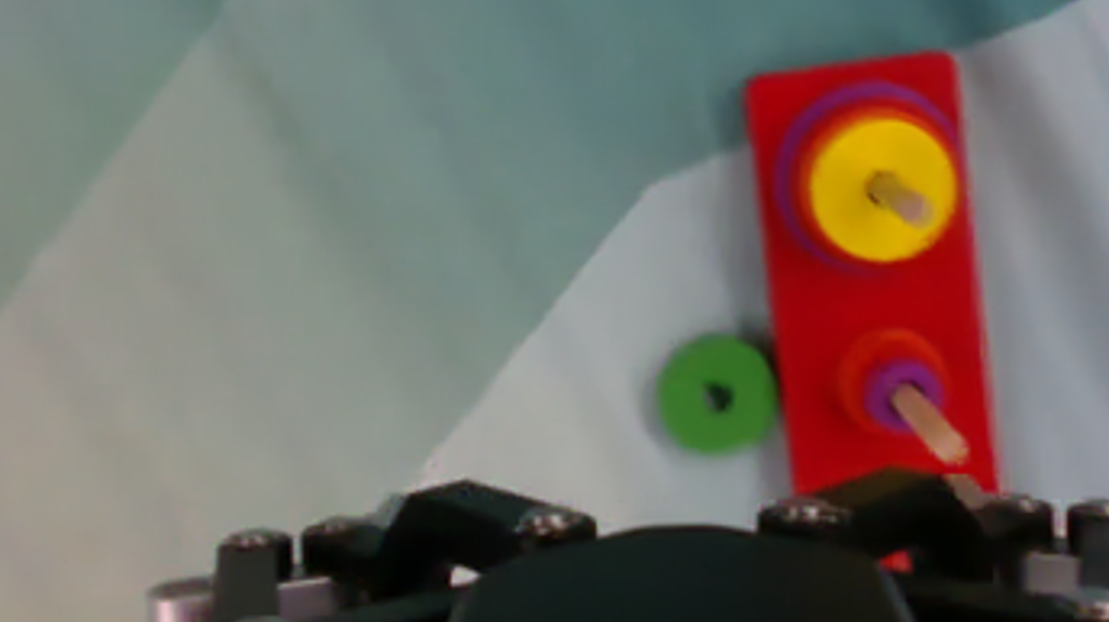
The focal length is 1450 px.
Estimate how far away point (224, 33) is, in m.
0.391
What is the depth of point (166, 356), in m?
0.400
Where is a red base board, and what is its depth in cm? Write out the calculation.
Position in the image: (843, 298)
Opposite edges: (770, 290), (976, 269)
Size in pixels = √((976 - 770)² + (290 - 269)²) = 207 px
Physical size ≈ 5.8 cm
Depth = focal length × physical size / size in pixels = 1450 × 5.8 / 207 = 40.6 cm
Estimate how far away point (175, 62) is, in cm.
39.1
